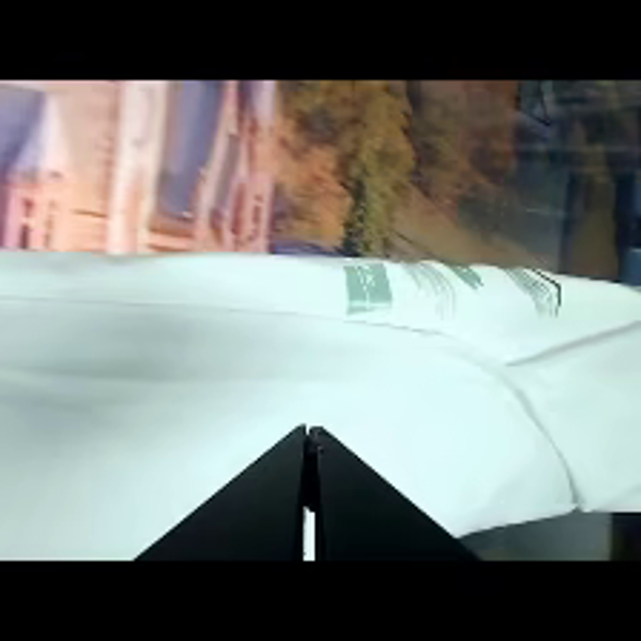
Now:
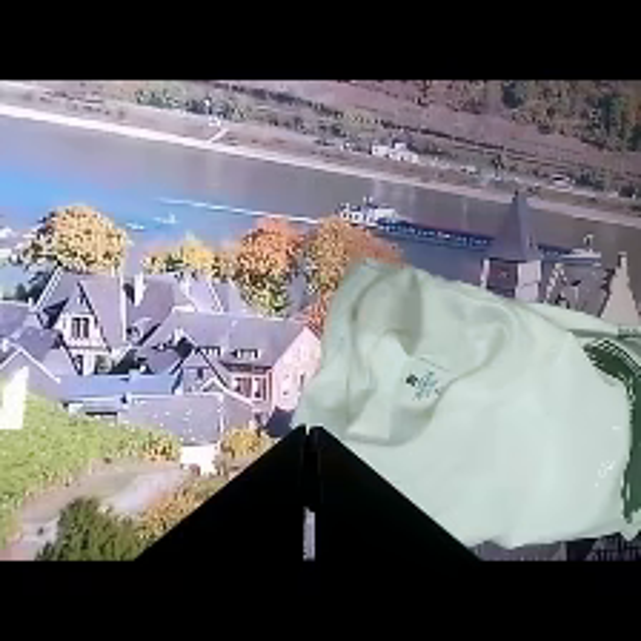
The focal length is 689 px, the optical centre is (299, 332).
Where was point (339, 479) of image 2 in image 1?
on the gripper
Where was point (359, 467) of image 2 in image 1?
on the gripper
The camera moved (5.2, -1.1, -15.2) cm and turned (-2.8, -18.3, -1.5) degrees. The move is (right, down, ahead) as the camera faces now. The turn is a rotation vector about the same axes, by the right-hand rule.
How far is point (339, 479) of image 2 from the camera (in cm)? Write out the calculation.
In image 1: it moves with the camera, so can't triangulate
Estimated depth ≈ 13.2 cm
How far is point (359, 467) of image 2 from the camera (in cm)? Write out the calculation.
In image 1: it moves with the camera, so can't triangulate
Estimated depth ≈ 13.8 cm
